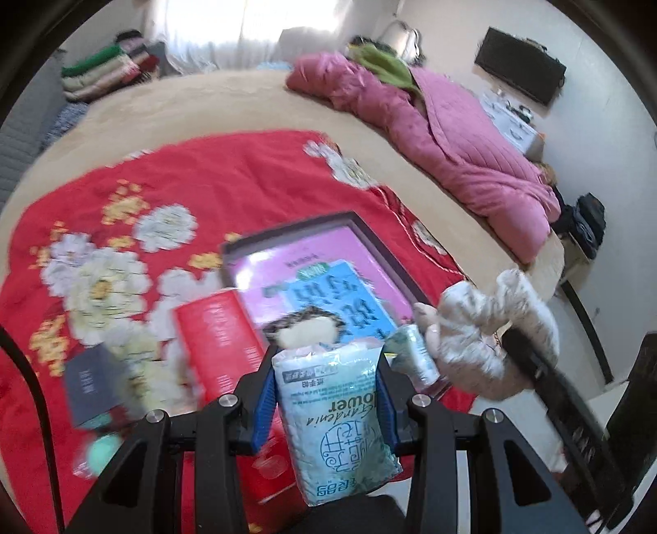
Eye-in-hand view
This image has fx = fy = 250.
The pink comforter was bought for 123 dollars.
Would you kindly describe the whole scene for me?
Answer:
A bedroom is seen from above a bed, where a red floral cloth holds a book, a red package, a small dark box and other items. A black gripper in the foreground is at a pale blue packet, and a pink comforter is bunched up on the far side of the bed. Behind it are a bright window, a stack of folded fabrics and a dark screen on a pale wall.
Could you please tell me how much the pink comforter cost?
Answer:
The pink comforter cost 123 dollars.
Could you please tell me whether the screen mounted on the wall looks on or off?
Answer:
The screen looks dark, so it appears to be off.
how far between point (351, 288) and the pale blue plastic tissue pack @ (334, 415)
In inches, please.
Answer:
10.5
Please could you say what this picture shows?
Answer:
It shows a black gripper at a pale blue packet above a bed with a red floral cloth and assorted items on it.
Point (269, 115) or the pale blue plastic tissue pack @ (334, 415): which one is farther away from the camera?
Answer:
point (269, 115)
